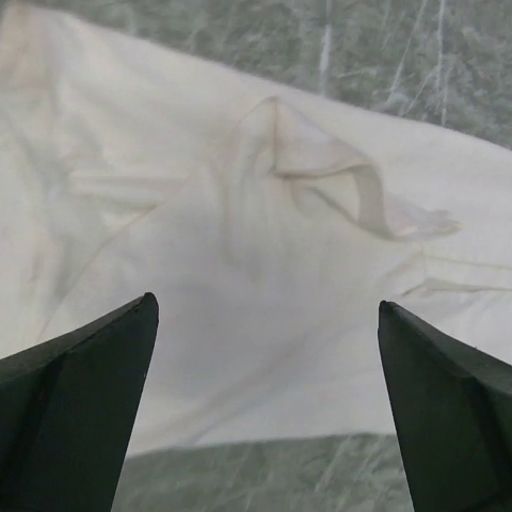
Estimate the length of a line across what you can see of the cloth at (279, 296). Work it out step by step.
Real size ≈ 24.6 cm
Edge pixels: (237, 441), (337, 103)
Size in the image = √((337 − 237)² + (441 − 103)²) = 352 px
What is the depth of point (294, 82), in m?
0.28
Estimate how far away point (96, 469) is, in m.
0.10
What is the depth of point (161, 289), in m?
0.26
